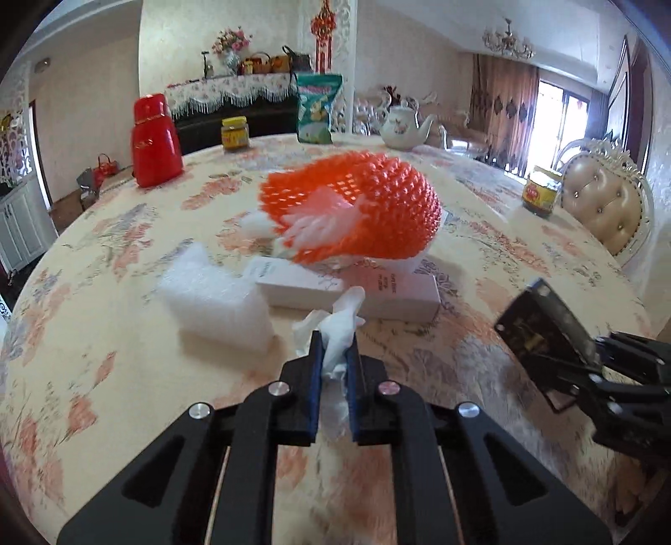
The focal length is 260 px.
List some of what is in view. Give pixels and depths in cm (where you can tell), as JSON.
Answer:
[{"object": "orange foam net", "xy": [369, 206]}, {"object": "crumpled tissue", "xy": [335, 335], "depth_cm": 11.0}, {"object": "white box", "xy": [401, 297], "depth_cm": 18.8}]

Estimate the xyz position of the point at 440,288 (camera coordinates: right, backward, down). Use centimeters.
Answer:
(10.3, -23.7, 1.2)

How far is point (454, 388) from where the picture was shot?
154mm

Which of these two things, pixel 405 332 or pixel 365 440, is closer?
pixel 365 440

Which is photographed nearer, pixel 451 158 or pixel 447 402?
pixel 447 402

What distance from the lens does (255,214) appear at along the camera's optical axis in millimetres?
268

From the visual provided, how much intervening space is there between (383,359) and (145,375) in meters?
0.181

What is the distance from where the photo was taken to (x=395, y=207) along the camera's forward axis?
0.433ft

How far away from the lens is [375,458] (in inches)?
4.71

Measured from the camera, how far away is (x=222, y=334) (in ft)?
0.552

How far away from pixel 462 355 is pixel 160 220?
0.439m

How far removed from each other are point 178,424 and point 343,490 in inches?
3.97

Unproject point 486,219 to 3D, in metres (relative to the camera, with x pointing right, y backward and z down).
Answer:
(0.253, -0.372, -0.095)

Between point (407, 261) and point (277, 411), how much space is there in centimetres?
18.0

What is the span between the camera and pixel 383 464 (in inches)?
4.59

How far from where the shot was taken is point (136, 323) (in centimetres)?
18.3

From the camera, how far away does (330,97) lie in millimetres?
656

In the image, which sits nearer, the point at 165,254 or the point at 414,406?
the point at 414,406
